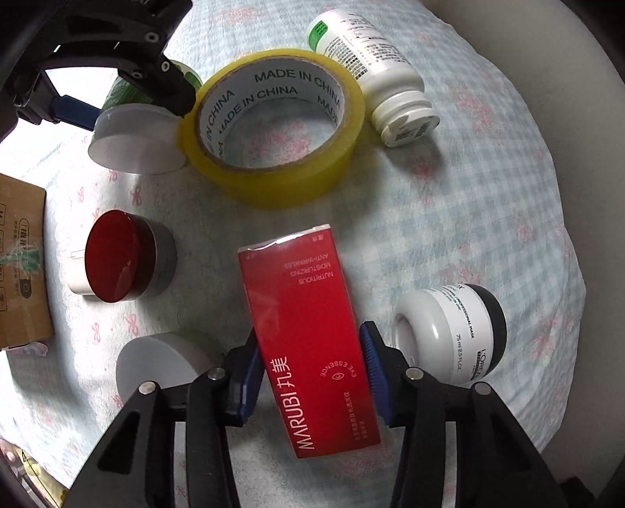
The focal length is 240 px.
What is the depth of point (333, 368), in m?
0.094
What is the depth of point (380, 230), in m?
0.140
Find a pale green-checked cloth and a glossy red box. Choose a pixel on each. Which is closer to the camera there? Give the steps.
Pale green-checked cloth: at (488, 219), depth ~ 14.0 cm
Glossy red box: at (309, 344), depth ~ 9.5 cm
Compare the depths: 9.5 < 14.0
Closer to the camera: glossy red box
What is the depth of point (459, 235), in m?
0.139
